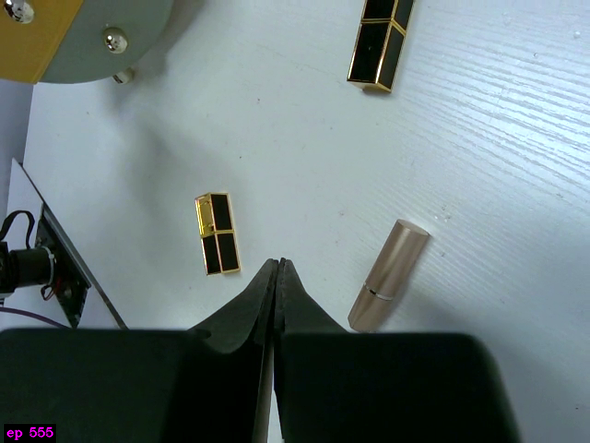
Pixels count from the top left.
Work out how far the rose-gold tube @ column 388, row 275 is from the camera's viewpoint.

22.8 centimetres

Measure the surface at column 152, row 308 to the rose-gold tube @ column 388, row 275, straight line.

32.1 centimetres

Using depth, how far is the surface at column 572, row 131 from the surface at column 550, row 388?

13.4 centimetres

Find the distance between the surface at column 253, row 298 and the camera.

10.0 centimetres

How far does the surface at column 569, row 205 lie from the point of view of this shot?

18.2 centimetres

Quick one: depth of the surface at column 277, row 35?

29.7 centimetres

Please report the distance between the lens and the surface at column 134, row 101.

44.5 centimetres

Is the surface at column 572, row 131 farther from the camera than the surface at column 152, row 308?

No

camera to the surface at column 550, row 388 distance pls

19.0 centimetres

